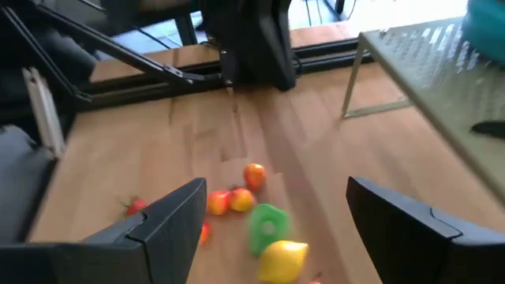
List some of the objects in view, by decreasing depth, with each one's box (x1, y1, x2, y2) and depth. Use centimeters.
- black object: [78, 52, 373, 111], 51.8 cm
- black object: [0, 126, 55, 244], 41.2 cm
- red and yellow fruit: [244, 163, 265, 191], 35.6 cm
- red and yellow fruit: [230, 188, 256, 212], 33.6 cm
- red and yellow fruit: [208, 190, 230, 215], 33.5 cm
- green plastic object: [249, 204, 289, 256], 31.1 cm
- yellow lemon: [258, 241, 309, 284], 27.1 cm
- metal mesh rack: [342, 17, 505, 204], 25.6 cm
- black object: [201, 0, 296, 91], 17.0 cm

